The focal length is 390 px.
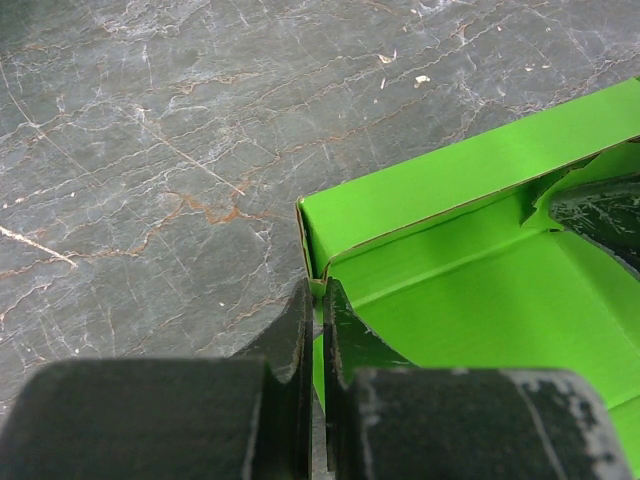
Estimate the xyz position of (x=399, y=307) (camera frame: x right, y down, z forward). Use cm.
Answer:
(3.4, 3.1, 18.2)

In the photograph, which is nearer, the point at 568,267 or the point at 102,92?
the point at 568,267

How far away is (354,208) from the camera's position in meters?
0.12

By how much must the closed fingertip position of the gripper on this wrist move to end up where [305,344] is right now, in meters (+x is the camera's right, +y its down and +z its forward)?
(-0.002, 0.004, -0.059)

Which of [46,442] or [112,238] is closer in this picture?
[46,442]

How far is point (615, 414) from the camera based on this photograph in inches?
6.66

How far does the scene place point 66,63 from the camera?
0.23 meters

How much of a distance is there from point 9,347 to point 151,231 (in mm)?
81

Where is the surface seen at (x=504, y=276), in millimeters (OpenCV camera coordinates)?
(85, 17, 185)

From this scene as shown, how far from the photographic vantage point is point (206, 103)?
0.22 m

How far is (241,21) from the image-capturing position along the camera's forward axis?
237 millimetres

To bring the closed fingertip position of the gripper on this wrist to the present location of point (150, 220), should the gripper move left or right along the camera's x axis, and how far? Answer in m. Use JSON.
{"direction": "left", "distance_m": 0.087}

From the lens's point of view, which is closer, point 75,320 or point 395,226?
point 395,226

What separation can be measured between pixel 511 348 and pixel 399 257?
0.06 m

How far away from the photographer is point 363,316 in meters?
0.18

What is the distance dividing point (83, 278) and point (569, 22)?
313 mm

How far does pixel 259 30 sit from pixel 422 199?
0.589 feet

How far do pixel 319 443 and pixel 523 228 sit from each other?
0.14 m

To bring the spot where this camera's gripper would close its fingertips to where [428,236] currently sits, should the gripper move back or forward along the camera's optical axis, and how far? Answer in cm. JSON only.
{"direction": "forward", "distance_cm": 4.0}

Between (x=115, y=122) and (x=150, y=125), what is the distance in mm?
20

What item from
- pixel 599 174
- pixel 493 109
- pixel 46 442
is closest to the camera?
pixel 46 442

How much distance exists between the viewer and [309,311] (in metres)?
0.11

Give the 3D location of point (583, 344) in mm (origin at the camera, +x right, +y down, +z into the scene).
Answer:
(117, 47, 176)

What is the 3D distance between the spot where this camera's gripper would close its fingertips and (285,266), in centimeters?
4.6

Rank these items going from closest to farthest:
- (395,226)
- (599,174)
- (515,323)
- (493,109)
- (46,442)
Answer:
(46,442)
(395,226)
(599,174)
(515,323)
(493,109)

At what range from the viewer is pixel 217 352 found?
17.9 cm

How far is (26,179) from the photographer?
20.4cm
